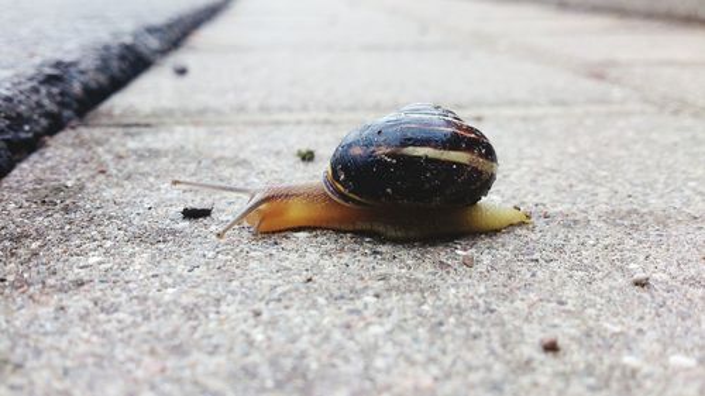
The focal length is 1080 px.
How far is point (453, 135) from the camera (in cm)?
13.4
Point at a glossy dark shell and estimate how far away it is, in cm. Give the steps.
Pixel: (413, 161)
Edge pixels: (327, 169), (495, 155)
Span in pixels = sqrt((495 - 327)^2 + (169 - 155)^2) = 169 px
Physical span: about 2.1 cm
Depth = focal length * physical span / span in pixels = 1080 * 2.1 / 169 = 13.4 cm
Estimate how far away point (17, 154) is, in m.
0.156
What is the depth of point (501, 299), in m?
0.118
